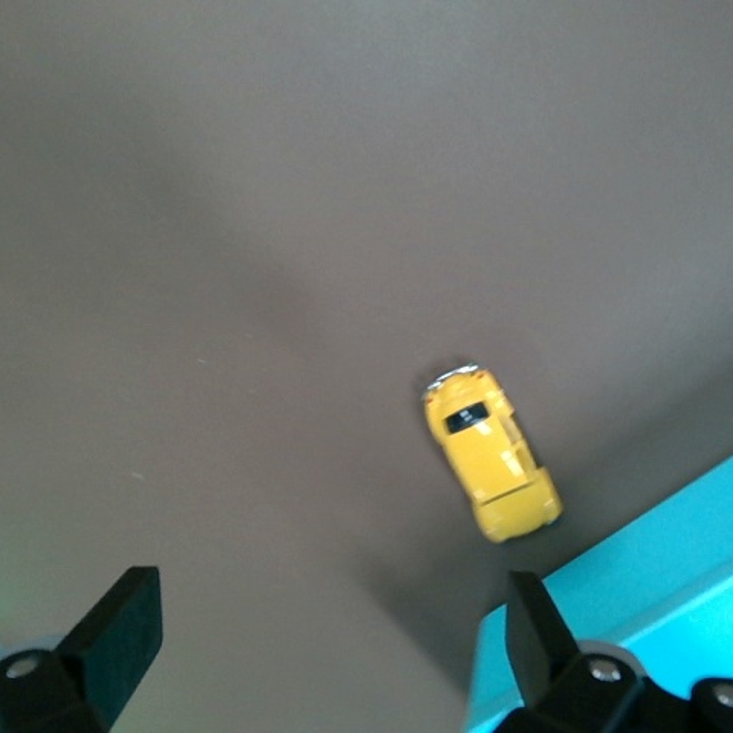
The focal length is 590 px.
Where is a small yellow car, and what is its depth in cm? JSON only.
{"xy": [512, 489], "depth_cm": 33.8}
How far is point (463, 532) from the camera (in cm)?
37.6
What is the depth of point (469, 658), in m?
0.394
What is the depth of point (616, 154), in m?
0.316
